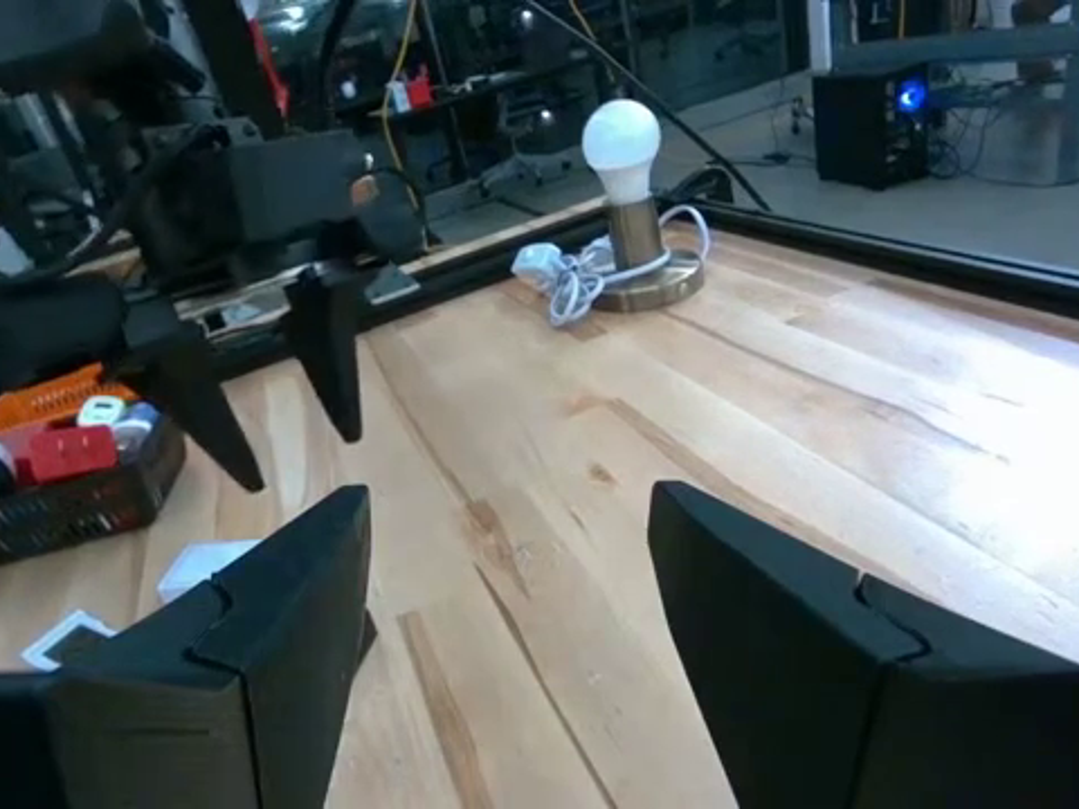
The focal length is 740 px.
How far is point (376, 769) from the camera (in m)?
0.267
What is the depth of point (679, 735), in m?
0.247
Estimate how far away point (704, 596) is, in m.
0.088
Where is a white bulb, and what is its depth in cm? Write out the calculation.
Location: (623, 126)
Edges: (621, 100), (621, 203)
Size in pixels = 203 - 100 = 103 px
Physical size ≈ 8.0 cm
Distance from the camera = focal length × physical size / size in pixels = 740 × 8.0 / 103 = 57.5 cm
